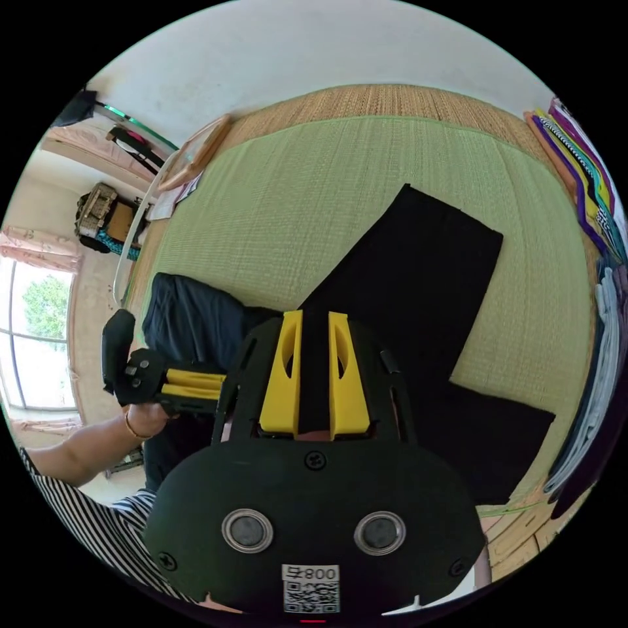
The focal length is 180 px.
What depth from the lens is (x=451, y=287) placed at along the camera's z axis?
0.166 m

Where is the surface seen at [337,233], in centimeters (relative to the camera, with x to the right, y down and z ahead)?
(2.9, -11.6, 22.9)

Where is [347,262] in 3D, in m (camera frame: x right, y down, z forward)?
(0.039, -0.071, 0.217)

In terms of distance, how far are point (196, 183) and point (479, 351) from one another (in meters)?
0.754

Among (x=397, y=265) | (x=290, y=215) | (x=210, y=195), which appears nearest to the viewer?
(x=397, y=265)

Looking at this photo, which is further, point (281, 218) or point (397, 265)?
point (281, 218)

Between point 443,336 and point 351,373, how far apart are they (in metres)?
0.148

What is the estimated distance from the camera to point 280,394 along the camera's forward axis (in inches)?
2.72

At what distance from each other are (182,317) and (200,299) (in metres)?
0.071

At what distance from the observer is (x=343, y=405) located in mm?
67

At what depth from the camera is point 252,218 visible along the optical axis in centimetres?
29.1

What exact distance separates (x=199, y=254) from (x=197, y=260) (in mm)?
15

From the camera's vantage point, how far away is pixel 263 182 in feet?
0.960

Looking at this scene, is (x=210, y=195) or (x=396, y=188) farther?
(x=210, y=195)

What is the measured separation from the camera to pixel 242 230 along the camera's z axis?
29.7cm

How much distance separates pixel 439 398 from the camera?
15.8cm

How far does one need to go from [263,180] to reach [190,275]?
0.254 m

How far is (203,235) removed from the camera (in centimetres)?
34.6

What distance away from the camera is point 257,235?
281 mm

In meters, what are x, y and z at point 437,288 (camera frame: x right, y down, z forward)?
(0.132, -0.035, 0.172)

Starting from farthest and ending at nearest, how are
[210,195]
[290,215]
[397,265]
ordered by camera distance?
1. [210,195]
2. [290,215]
3. [397,265]

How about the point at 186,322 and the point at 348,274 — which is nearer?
the point at 348,274

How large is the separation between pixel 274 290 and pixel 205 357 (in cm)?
16.9
